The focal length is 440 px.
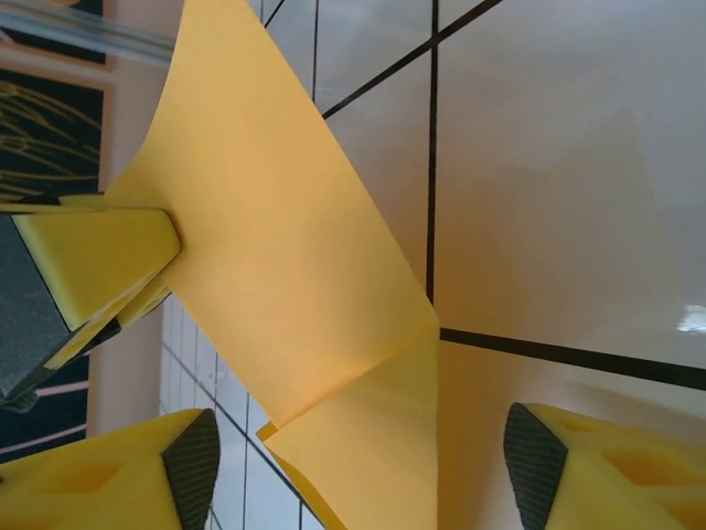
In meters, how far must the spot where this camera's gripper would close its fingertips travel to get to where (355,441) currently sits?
0.029

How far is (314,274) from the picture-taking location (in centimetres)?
11.4

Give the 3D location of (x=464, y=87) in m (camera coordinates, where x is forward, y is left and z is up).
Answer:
(0.136, -0.035, 0.057)

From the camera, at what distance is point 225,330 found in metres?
0.140

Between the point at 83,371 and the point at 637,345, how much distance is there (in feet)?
2.755

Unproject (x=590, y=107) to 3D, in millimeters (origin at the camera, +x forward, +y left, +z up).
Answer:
(100, -55, 38)

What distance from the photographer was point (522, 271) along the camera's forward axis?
0.115 metres

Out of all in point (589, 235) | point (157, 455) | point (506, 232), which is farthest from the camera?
point (506, 232)

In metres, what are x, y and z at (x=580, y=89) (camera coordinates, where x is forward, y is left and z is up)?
(0.103, -0.054, 0.043)

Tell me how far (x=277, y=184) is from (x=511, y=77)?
0.072 metres

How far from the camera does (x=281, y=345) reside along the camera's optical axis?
128 millimetres

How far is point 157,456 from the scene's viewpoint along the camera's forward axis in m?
0.069

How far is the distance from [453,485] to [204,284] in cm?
10.0

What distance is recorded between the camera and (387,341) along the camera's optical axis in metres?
0.110

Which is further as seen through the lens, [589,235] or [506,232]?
[506,232]

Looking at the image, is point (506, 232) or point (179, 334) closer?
point (506, 232)

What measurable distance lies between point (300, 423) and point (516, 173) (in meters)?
0.094

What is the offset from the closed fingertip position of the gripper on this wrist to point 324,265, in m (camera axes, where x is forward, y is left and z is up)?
(0.018, 0.009, 0.035)

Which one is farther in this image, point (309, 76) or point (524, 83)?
point (309, 76)

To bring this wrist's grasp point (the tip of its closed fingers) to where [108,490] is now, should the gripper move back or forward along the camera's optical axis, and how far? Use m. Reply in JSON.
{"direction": "back", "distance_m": 0.033}

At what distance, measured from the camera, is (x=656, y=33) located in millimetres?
89

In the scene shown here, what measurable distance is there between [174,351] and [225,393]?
29.9cm

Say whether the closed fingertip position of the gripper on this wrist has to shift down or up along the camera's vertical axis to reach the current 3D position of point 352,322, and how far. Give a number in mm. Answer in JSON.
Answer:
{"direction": "up", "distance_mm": 21}

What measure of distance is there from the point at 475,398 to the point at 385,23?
0.487 ft

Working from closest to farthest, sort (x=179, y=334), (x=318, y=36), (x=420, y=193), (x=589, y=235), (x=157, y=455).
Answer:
(x=157, y=455), (x=589, y=235), (x=420, y=193), (x=318, y=36), (x=179, y=334)

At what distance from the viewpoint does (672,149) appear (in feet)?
0.281

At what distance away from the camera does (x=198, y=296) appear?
0.143 m
